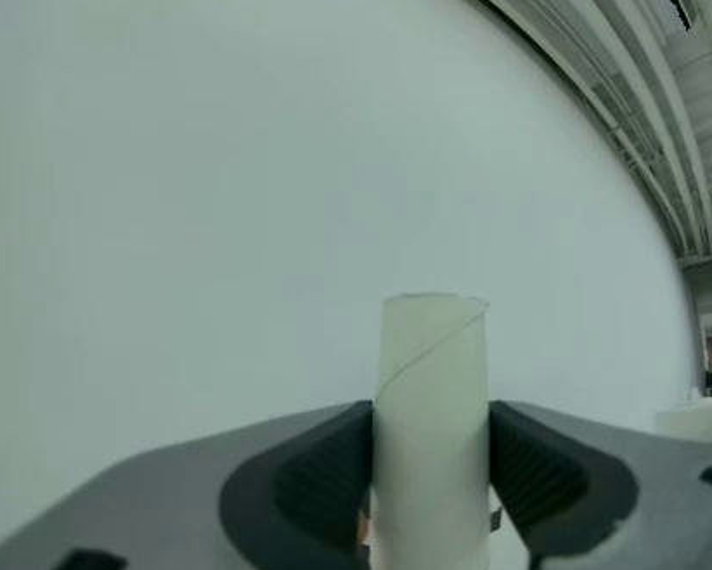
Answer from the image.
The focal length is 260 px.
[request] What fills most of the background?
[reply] A plain pale wall
[request] Is distance camera to the point @ <432, 440> smaller than 200 mm?
[reply] yes
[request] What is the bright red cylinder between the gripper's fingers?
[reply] The cylinder is whitish, not red; it looks like a cardboard or paper roll
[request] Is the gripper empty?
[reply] No, it is holding something between its fingers.
